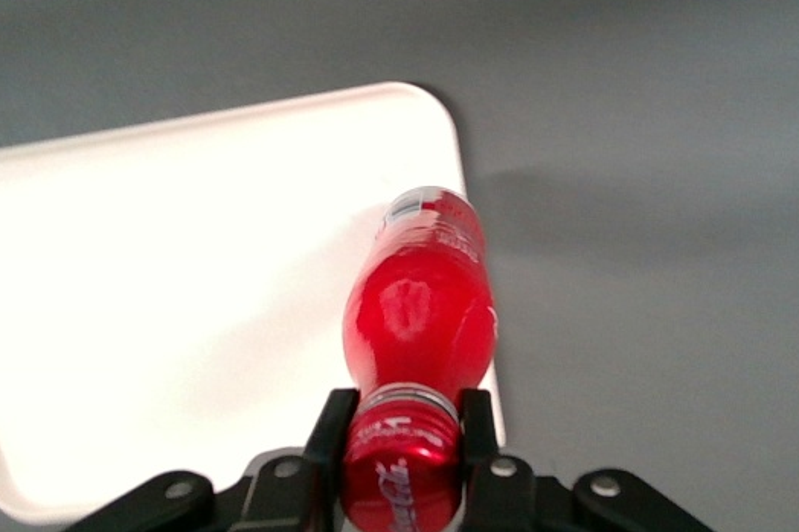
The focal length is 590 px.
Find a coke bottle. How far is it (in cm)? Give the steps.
Pixel: (420, 316)
Opposite edges: (348, 363), (486, 365)
Size in the image = sqrt((486 - 348)**2 + (365 - 363)**2) = 138 px
Real size ~ 3.9 cm
Depth = focal length * real size / size in the image = 590 * 3.9 / 138 = 16.7 cm
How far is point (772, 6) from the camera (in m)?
0.33
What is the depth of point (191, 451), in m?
0.41
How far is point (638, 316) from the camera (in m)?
0.38
